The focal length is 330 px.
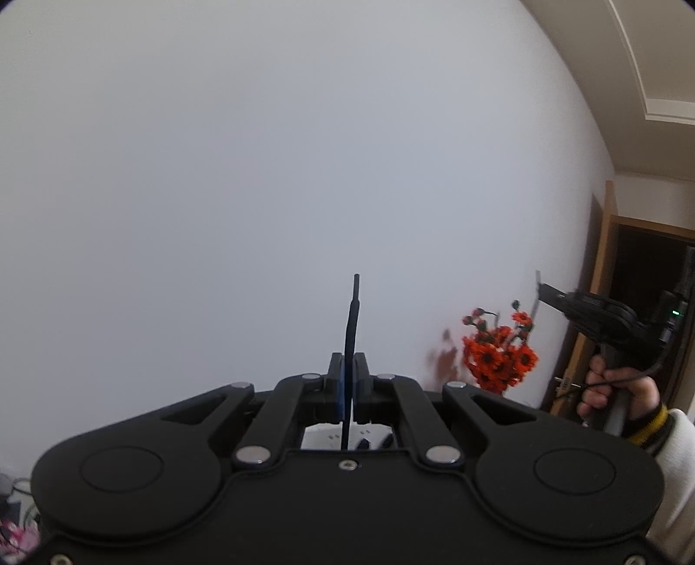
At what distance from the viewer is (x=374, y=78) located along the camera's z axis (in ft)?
1.713

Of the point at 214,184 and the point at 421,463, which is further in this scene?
the point at 214,184

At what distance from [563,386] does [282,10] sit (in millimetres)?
1792

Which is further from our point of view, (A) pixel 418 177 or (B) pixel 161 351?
(A) pixel 418 177

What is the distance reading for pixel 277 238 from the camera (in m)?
0.494

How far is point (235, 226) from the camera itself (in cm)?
45.3

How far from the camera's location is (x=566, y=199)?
1.085 m

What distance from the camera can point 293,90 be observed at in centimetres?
45.0

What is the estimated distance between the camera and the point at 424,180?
24.96 inches

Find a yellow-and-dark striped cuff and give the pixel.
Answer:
(652, 424)

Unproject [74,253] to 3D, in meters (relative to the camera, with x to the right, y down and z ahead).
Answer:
(-0.369, -0.039, 0.323)

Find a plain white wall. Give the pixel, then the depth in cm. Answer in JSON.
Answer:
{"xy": [304, 174], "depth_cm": 49.5}

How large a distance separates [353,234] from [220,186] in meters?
0.245

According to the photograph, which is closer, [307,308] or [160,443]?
[160,443]

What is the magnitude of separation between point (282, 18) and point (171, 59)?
20.0 cm

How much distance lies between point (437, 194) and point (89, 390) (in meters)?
0.747

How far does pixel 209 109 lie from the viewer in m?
0.389

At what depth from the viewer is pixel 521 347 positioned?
2.022 feet

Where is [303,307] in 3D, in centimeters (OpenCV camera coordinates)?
(-7.4, 4.3, 54.2)
